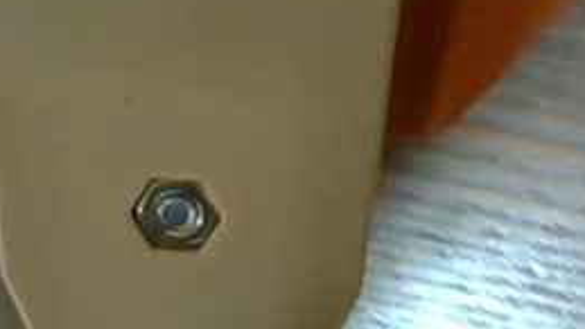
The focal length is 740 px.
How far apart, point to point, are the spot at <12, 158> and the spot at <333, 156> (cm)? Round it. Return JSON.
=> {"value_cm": 3}
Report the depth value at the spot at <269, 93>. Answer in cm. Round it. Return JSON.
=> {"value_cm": 6}
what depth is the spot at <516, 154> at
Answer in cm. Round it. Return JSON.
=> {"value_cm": 8}
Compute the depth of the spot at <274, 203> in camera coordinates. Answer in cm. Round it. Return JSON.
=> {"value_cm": 6}
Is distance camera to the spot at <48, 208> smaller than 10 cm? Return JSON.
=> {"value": true}
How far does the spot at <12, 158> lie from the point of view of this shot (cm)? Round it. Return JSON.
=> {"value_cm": 6}
